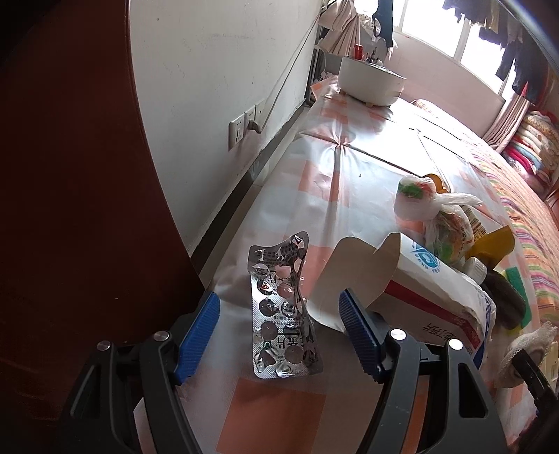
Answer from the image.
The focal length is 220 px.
**Is the spot at pixel x=238, y=373 more in the foreground than the spot at pixel x=285, y=309? Return a boolean.**
true

**What's the camera depth reading for the spot at pixel x=233, y=199 (centimeters)?**
70.4

**Is the spot at pixel x=164, y=254 at less than 9 centimetres from the camera? Return a boolean.**
false

**How far away does the spot at pixel x=410, y=159 sit from the point where this was shot (centimeters)?**
31.0

**the spot at pixel x=321, y=235 or the spot at pixel x=201, y=123 nearer to camera**
spot at pixel x=321, y=235

**I'd like to know the distance between the spot at pixel x=233, y=199 and the spot at pixel x=201, y=123. Give it in centimeters.**
33.5

